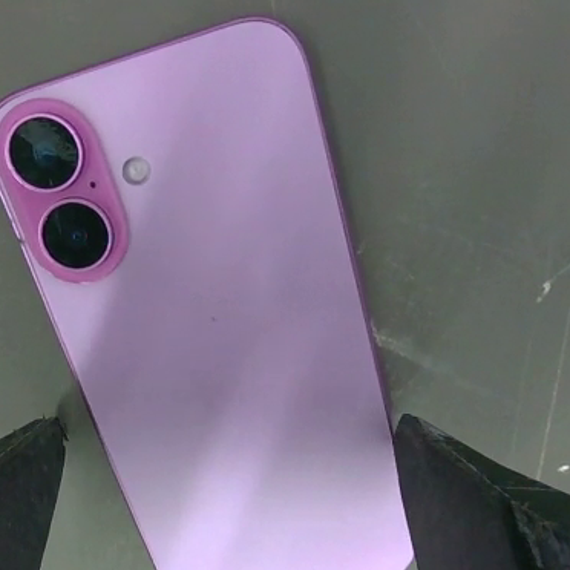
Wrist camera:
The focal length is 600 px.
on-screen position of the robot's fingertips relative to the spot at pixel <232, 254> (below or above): Below.
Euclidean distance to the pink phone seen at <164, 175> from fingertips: 0.06 metres.
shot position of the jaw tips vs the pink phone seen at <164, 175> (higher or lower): Lower.
